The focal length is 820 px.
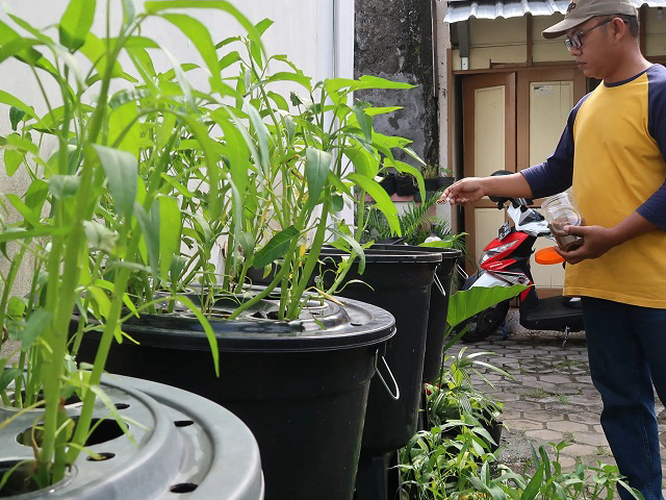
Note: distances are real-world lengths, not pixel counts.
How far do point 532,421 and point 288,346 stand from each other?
10.6 ft

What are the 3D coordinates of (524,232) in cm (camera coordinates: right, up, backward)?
(138, 12, -599)

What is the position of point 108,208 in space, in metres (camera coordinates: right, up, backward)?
(-0.32, 0.06, -1.15)

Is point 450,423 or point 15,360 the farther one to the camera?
point 450,423

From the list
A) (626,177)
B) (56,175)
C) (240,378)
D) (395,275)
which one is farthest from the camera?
(626,177)

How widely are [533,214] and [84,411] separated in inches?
222

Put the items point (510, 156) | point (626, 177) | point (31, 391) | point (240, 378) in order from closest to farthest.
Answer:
point (31, 391) < point (240, 378) < point (626, 177) < point (510, 156)

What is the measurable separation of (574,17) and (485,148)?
5.11 m

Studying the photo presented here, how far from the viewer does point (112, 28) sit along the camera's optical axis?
1839 millimetres

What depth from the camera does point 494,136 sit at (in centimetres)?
785

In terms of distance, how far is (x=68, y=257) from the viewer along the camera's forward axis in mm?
600

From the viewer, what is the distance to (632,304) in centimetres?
259

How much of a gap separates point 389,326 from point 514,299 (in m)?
5.94

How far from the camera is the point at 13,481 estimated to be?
696mm

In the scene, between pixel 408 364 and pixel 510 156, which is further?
pixel 510 156

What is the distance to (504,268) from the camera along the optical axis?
6.03 m

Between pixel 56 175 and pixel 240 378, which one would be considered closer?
pixel 56 175

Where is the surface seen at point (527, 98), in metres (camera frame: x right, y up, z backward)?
(1.79, 1.40, -7.69)

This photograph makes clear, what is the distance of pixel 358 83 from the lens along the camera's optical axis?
116cm

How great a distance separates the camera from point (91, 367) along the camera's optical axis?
80cm

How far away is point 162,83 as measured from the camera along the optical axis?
0.89 meters

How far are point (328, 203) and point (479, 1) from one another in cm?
628

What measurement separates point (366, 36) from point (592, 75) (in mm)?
5127
